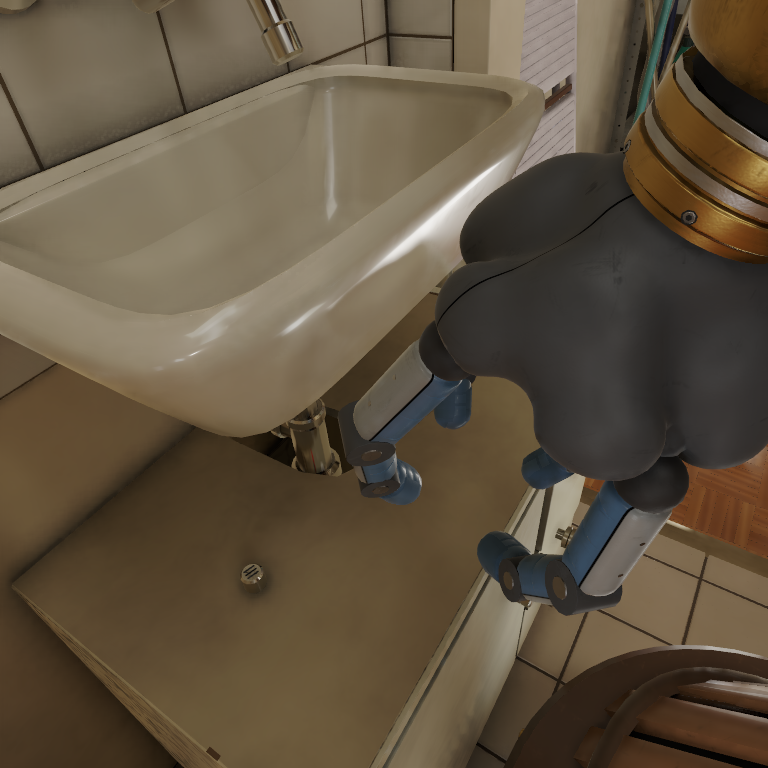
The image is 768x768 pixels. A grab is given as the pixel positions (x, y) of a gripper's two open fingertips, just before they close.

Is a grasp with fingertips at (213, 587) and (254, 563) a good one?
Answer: No

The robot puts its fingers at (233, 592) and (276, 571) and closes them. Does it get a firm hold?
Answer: Yes

